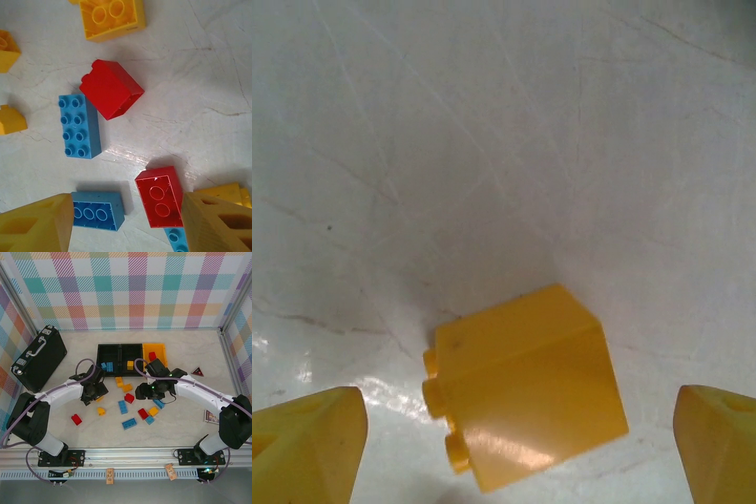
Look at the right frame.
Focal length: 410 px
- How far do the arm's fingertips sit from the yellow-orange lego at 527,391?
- approximately 0.005 metres
